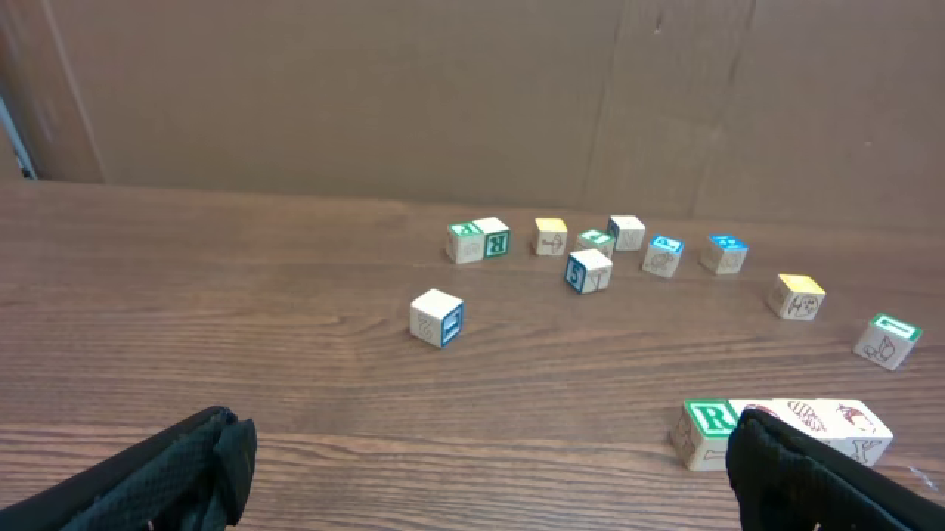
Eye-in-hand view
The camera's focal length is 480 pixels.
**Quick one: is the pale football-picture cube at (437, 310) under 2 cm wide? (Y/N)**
N

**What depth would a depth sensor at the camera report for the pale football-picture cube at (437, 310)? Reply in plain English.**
Looking through the camera, the pale football-picture cube at (437, 310) is about 36.5 cm away.

